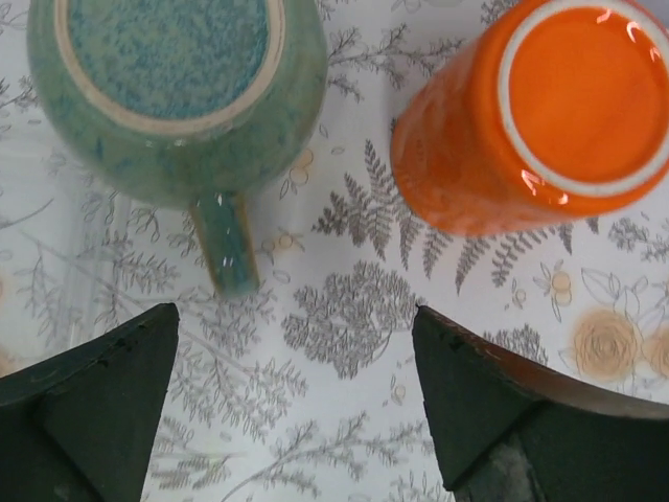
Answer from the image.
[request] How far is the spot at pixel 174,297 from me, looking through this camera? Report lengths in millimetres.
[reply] 215 millimetres
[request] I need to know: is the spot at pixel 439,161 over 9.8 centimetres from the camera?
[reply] yep
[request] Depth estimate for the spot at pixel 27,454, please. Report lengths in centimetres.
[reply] 6.3 centimetres
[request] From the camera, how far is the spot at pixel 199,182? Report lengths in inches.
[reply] 5.8 inches
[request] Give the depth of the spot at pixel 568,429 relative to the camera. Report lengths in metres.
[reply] 0.064 metres
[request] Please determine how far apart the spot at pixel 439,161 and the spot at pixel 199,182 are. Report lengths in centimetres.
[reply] 9.8 centimetres
